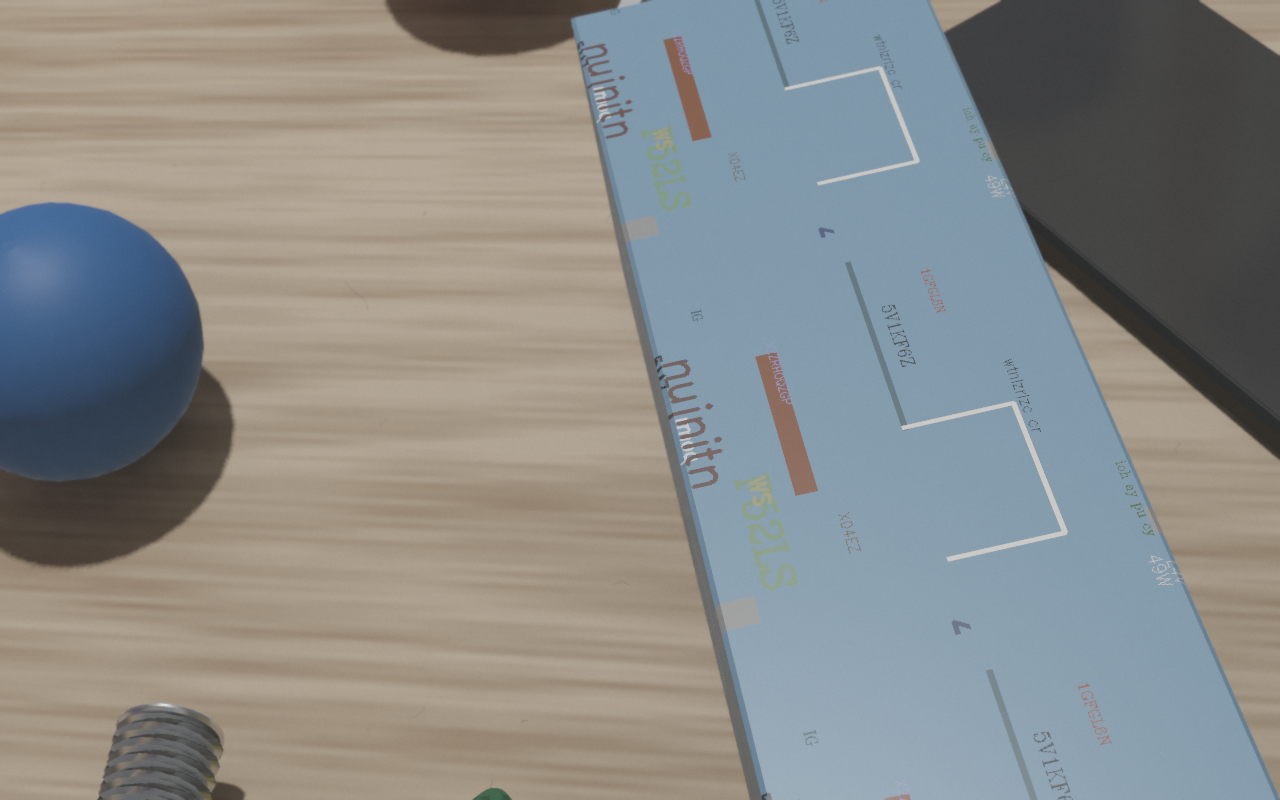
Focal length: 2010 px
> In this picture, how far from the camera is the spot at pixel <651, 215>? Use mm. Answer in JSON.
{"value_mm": 346}
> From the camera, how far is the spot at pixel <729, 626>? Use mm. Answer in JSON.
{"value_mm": 290}
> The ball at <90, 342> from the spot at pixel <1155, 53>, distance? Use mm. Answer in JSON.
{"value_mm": 240}
